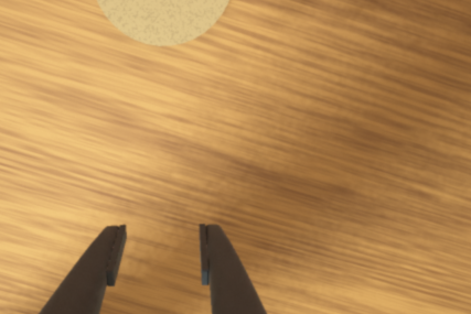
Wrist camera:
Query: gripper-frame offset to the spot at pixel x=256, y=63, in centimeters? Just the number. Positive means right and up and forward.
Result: [6.0, 3.4, 20.4]
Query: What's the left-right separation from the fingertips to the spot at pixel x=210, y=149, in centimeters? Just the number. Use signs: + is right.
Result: 2.7
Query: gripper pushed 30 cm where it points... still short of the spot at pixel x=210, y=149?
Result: No.
